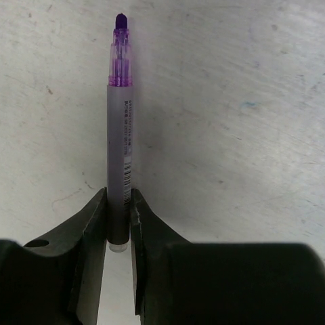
Could you tell me the width of the uncapped purple pen at (118,129) (cm)? Use a full sentence. The physical width of the uncapped purple pen at (118,129) comes out to 1.1 cm.
Length of the uncapped purple pen at (118,129) (cm)? Use a full sentence. The physical length of the uncapped purple pen at (118,129) comes to roughly 11.1 cm.
What's the distance from my viewpoint to the uncapped purple pen at (118,129) (cm)? Use a full sentence. Along the camera's viewing axis, the uncapped purple pen at (118,129) is 11.5 cm out.
